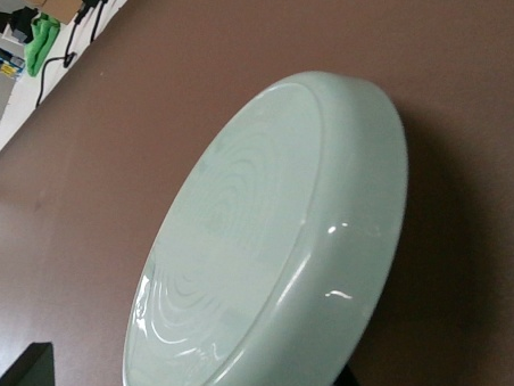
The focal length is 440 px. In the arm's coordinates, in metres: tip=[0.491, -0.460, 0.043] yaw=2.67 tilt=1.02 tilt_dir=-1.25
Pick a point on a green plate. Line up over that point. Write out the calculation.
Green plate: at (266, 273)
Where the gripper would land: (185, 353)
Gap right in the image ≈ 0.053 m
Gap up in the image ≈ 0.013 m
Image right, in the arm's axes = (cos(yaw), sin(yaw)) = (cos(2.67), sin(2.67)) = (-0.891, 0.454)
Image up, in the arm's axes = (-sin(yaw), cos(yaw)) = (-0.454, -0.891)
Move = gap right × image right + gap up × image up = 0.053 × (-0.891, 0.454) + 0.013 × (-0.454, -0.891) = (-0.053, 0.012) m
Target = tip + move = (0.491, -0.460) + (-0.053, 0.012) = (0.438, -0.448) m
Distance to move = √((-0.053)² + 0.012²) = 0.054 m
Lined up before the move (within 0.02 m)? 0.054 ≥ 0.02, so no
